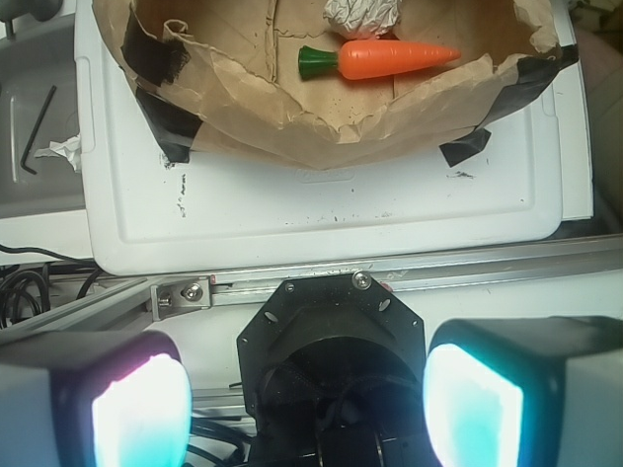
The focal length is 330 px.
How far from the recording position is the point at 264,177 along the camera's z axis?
0.258 meters

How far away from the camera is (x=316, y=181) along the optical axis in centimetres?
25.9

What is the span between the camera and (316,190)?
0.850 feet

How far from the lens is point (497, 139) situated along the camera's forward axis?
26.5 centimetres

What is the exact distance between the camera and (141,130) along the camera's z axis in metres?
0.255

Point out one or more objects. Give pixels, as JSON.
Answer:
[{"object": "rail", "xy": [390, 275]}, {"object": "paper", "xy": [361, 12]}, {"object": "bag", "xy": [292, 104]}, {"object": "black hex key", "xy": [35, 131]}, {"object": "carrot", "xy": [394, 61]}]
